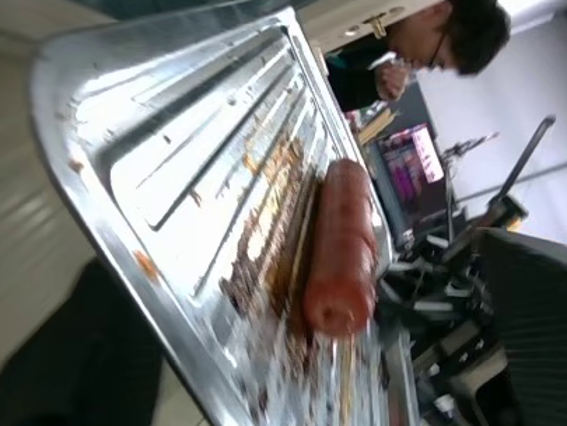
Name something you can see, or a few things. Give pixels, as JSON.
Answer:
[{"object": "person", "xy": [455, 30]}]

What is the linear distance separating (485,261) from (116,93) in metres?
0.07

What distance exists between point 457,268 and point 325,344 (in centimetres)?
13.5

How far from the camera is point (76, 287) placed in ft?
0.24

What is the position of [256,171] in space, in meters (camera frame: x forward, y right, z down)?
(0.143, -0.007, -0.011)

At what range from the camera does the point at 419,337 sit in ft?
0.82

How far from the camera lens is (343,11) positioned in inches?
14.35

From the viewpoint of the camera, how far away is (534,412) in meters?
0.08

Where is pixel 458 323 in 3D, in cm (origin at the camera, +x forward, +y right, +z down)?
(25.1, 8.0, 5.0)

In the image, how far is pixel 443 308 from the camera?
0.833 feet

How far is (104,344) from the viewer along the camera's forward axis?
0.07 m

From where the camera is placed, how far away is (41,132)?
2.53 inches

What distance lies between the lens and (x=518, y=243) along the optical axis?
0.297 feet
